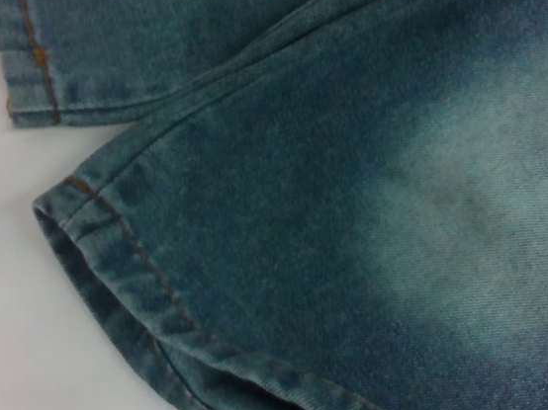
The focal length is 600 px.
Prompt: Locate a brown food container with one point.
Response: I don't see a brown food container.

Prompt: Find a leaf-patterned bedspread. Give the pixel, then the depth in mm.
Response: I don't see the leaf-patterned bedspread anywhere in the frame.

Prompt: How far into the scene is the stitched leg hem seen at (119, 239), counting from the camera?
Response: 212 millimeters

